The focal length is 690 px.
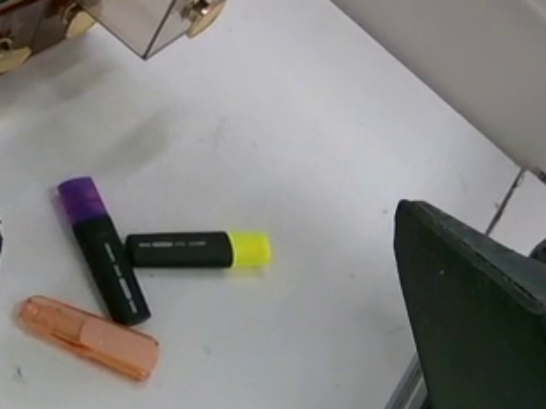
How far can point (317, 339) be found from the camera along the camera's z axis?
1.634 feet

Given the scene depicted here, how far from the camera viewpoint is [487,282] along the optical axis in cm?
10.1

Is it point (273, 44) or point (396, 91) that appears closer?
point (273, 44)

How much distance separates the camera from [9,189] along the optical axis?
0.44 m

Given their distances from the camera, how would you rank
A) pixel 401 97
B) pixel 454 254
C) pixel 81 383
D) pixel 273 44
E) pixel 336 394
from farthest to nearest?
pixel 401 97
pixel 273 44
pixel 336 394
pixel 81 383
pixel 454 254

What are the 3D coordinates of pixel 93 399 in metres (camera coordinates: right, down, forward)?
(-0.102, 0.110, 0.393)

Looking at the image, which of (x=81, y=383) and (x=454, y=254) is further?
(x=81, y=383)

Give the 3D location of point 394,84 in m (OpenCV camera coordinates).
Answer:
(0.131, -0.131, 0.746)

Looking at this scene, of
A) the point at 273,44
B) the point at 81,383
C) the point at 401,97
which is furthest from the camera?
the point at 401,97

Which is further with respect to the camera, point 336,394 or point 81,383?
point 336,394

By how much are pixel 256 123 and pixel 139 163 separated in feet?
0.43

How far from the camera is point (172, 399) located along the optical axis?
0.42 m

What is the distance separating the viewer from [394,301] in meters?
0.56

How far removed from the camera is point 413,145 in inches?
27.36

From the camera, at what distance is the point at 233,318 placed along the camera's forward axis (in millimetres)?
472

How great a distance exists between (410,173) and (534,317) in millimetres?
589

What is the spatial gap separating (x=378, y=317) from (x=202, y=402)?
171 millimetres

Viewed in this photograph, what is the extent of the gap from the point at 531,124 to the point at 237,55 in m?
0.34

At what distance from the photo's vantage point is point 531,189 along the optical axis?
749 millimetres

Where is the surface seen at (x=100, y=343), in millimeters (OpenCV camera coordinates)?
(-101, 81, 400)

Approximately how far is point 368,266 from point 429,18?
328 mm

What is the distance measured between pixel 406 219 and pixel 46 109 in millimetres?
407

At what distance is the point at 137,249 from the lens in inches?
17.75
